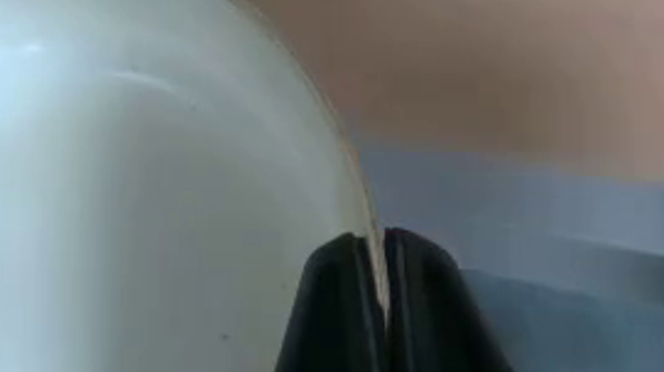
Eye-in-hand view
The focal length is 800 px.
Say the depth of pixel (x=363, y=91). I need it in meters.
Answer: 0.239
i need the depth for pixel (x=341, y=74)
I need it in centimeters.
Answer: 24.3
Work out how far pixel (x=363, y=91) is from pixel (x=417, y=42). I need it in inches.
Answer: 0.8
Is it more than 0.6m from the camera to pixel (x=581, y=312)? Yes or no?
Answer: yes
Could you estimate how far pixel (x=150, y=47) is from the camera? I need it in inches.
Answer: 6.2
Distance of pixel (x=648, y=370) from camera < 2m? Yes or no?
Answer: yes
